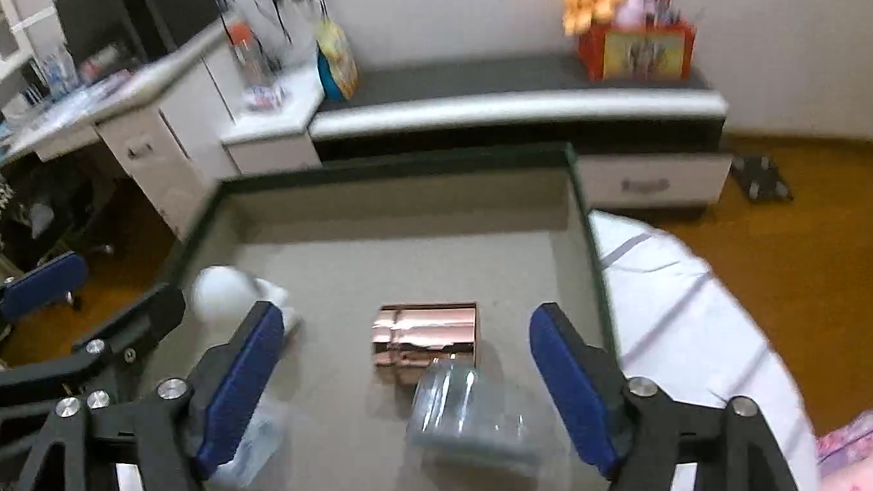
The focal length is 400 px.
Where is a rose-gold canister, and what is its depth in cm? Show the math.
Location: (417, 333)
Opposite edges: (372, 345), (475, 342)
Span in pixels = √((475 - 372)² + (345 - 342)²) = 103 px
Real span ≈ 4.9 cm
Distance = focal length · real span / span in pixels = 400 · 4.9 / 103 = 19.0 cm
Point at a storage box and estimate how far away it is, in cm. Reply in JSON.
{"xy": [646, 54], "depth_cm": 85.5}
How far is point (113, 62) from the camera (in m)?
1.21
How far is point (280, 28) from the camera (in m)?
1.17
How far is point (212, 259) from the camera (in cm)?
28.5
